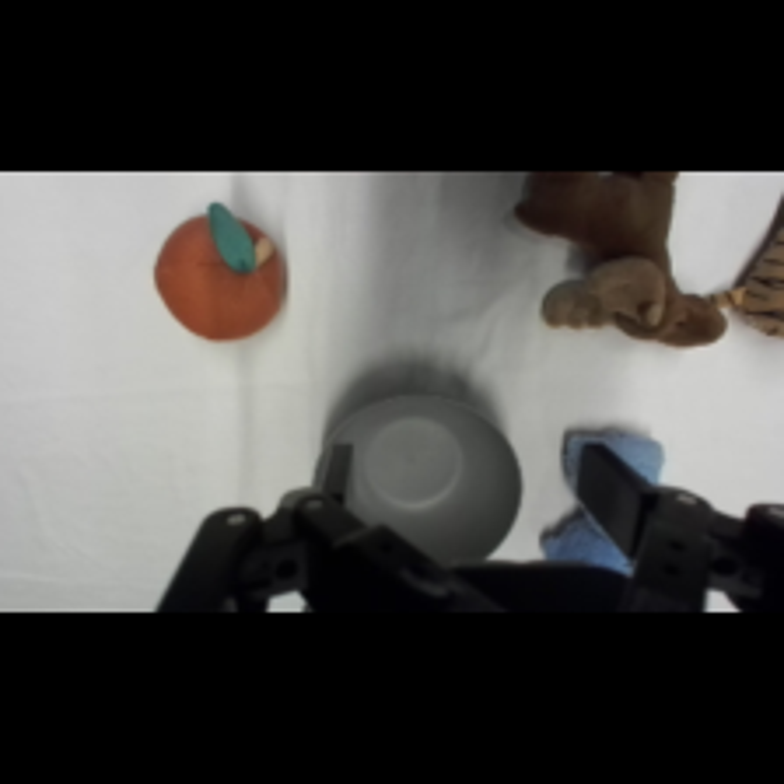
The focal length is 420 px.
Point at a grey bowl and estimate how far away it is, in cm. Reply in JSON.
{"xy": [435, 470], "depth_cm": 41.3}
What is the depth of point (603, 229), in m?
0.304
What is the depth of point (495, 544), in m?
0.373
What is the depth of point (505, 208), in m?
0.350
